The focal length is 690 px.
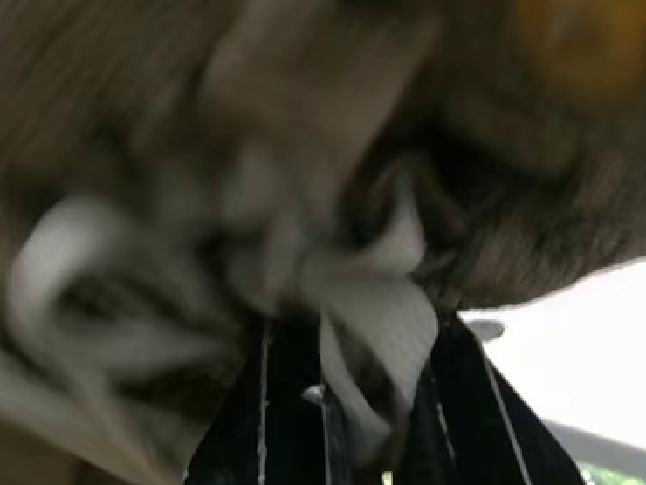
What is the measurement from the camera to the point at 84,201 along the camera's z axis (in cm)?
6.9

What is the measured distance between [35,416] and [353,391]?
40 mm

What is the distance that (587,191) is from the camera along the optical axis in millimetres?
71

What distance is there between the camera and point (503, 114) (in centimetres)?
6.5

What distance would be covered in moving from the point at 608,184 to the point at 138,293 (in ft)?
0.168

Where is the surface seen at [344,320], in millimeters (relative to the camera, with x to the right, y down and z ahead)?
(2, 8, 73)

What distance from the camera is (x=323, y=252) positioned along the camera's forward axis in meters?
0.073

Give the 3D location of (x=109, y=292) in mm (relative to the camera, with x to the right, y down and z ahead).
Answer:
(-24, 6, 74)

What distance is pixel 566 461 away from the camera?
68 mm

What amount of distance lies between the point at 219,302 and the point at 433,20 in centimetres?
3.8

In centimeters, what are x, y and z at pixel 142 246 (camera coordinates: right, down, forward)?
(-2.0, 0.1, 7.3)

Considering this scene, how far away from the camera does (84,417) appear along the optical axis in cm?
8.1

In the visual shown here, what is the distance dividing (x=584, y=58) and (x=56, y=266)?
5.5 centimetres

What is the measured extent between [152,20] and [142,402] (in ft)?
0.147

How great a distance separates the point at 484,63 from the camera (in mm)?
63

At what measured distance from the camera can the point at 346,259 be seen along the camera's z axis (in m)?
0.073

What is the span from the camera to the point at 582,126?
0.215ft
